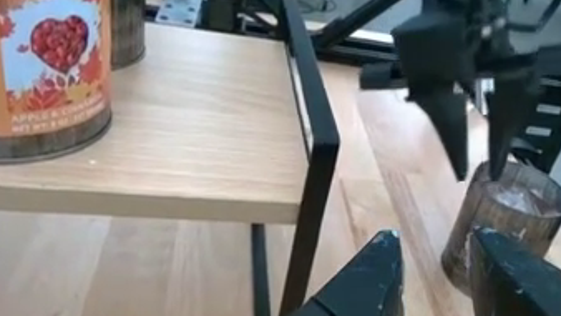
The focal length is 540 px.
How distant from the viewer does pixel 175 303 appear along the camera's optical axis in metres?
0.370

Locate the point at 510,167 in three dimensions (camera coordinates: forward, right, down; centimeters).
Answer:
(40.1, 18.1, 0.7)

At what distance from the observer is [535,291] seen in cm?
7.1

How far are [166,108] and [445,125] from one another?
0.721ft

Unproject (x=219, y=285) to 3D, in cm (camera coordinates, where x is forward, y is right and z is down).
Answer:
(38.9, -4.0, 8.8)

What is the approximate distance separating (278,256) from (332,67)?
1.351 feet

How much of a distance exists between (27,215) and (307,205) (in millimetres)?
275

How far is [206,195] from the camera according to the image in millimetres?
228

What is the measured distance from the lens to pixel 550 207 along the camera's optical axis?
38.2cm

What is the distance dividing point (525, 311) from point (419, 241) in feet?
1.317

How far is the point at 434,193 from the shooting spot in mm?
527

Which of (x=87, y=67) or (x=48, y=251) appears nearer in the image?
(x=87, y=67)

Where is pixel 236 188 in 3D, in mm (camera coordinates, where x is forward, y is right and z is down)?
(235, -17, 13)

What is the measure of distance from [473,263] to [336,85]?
2.063 feet

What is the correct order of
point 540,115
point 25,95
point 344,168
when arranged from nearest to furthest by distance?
point 25,95
point 344,168
point 540,115

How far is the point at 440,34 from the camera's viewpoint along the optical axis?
12.83 inches

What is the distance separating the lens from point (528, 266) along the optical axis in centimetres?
8.0

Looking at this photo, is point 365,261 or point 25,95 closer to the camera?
point 365,261

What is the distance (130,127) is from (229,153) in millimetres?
48

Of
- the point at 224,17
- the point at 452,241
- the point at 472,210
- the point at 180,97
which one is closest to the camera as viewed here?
the point at 180,97

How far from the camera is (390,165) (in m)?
0.561

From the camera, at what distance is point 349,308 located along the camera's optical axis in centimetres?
7.1

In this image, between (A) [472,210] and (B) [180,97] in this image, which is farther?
(A) [472,210]
